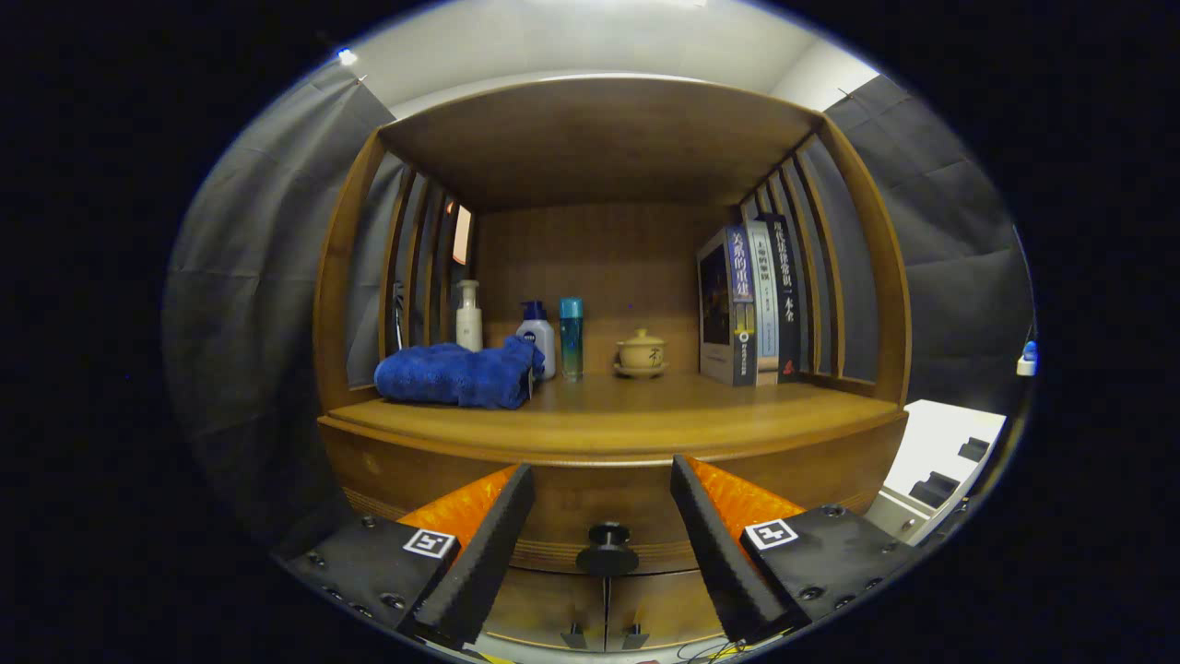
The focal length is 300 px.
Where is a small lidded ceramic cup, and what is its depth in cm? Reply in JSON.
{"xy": [642, 352], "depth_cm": 46.2}
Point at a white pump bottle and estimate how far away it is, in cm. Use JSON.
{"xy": [469, 316], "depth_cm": 47.3}
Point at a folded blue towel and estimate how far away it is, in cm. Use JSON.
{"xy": [457, 373], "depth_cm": 26.4}
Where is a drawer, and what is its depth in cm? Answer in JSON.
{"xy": [604, 515], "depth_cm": 16.2}
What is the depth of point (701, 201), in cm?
50.8
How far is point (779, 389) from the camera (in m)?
0.32
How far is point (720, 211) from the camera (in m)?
0.53
